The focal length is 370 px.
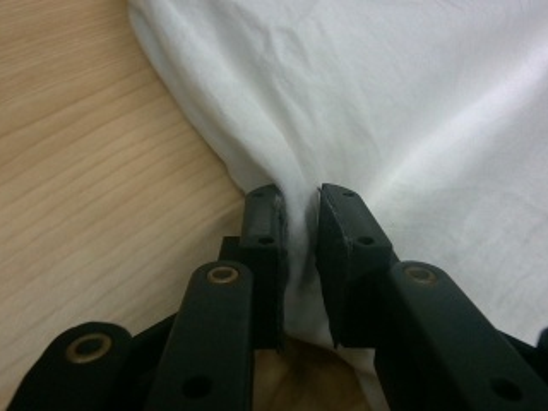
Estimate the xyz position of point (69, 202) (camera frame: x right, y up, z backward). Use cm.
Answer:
(-6.4, 0.1, -11.5)

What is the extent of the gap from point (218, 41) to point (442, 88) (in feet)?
0.344

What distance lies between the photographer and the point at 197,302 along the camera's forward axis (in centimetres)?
6.4

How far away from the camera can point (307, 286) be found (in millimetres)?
98

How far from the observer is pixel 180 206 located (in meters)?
0.122

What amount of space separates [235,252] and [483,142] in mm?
142

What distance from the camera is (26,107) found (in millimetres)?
127

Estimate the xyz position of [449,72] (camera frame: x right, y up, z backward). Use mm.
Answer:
(83, 63, -178)

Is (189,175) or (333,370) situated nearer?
(333,370)

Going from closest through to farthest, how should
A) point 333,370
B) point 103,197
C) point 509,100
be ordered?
point 333,370 → point 103,197 → point 509,100

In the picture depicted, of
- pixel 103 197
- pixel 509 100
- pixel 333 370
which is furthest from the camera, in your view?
pixel 509 100

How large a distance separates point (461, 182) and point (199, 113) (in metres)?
0.110

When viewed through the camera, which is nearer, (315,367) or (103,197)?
(315,367)

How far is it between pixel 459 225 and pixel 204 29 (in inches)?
5.04

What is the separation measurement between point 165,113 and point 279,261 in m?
0.085

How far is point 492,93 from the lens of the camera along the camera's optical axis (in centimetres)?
18.7

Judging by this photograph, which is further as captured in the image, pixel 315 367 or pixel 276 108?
pixel 276 108

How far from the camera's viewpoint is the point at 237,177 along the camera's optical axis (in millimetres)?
117

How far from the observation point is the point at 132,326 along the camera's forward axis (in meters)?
0.103

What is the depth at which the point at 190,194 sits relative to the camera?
0.409 ft

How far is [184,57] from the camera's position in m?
0.139

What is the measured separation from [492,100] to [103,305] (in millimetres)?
194

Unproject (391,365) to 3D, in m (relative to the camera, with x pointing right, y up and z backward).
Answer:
(0.022, -0.030, -0.070)
